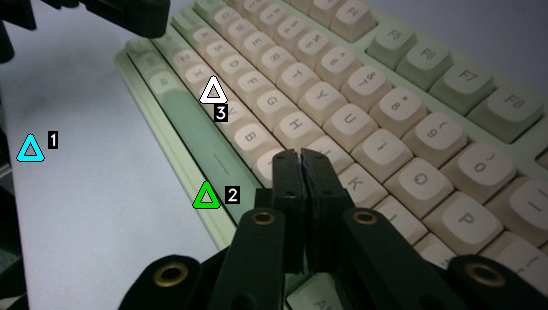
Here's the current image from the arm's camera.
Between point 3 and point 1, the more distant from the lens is point 1.
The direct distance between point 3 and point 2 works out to 0.058 metres.
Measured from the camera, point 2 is 0.125 metres away.
